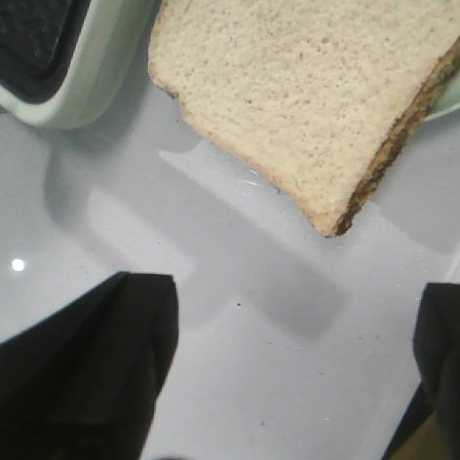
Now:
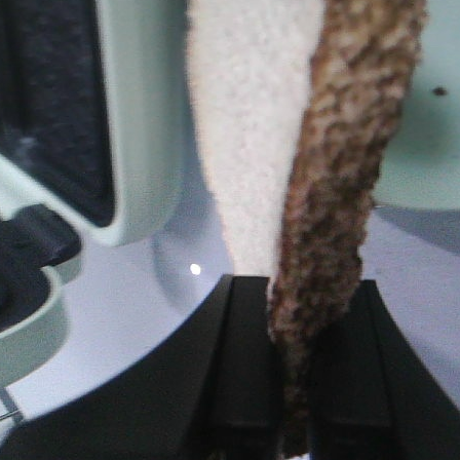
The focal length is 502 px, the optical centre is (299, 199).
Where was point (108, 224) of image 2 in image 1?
[41, 102]
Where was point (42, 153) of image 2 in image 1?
out of view
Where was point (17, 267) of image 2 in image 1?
out of view
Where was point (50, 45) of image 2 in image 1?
out of view
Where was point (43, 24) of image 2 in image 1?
out of view
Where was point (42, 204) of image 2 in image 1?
out of view
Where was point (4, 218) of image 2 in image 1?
out of view
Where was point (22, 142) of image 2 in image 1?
out of view
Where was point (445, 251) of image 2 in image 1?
hidden
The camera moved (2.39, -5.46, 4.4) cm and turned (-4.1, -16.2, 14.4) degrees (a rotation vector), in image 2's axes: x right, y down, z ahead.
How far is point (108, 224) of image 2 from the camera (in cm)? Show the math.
In image 1: (41, 102)
Lens distortion: small
Corrected for the turn = (41, 102) rotated by (4.1, 16.2, -14.4) degrees = (180, 121)
Disparity in y = 121 - 224 = -103 px
Pixels from centre = 121 - 199 = -78 px
Depth = (focal length · move down - pixels from centre · move ahead) / disparity = (502 · (-5.46) - (-78) · 4.4) / (-103) = (-2740.92 - (-343.2)) / (-103) = -2397.72 / (-103) = 23.3 cm
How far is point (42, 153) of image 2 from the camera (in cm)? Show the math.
In image 1: out of view, so can't triangulate
Depth by eye ≈ 28.2 cm
